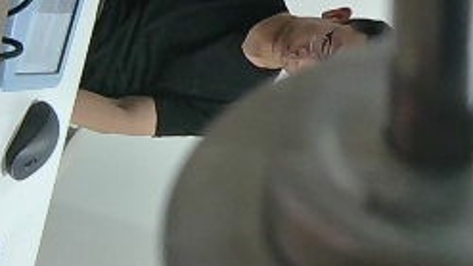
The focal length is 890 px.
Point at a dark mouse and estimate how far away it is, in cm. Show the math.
Position in the image: (33, 142)
Edge pixels: (14, 177), (51, 108)
Apparent size = sqrt((51 - 14)^2 + (177 - 108)^2) = 78 px
Actual size: about 9.4 cm
Depth = focal length * actual size / apparent size = 890 * 9.4 / 78 = 107.3 cm
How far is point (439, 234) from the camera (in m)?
0.110
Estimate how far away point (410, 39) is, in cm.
11.7
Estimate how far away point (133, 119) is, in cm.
186.5
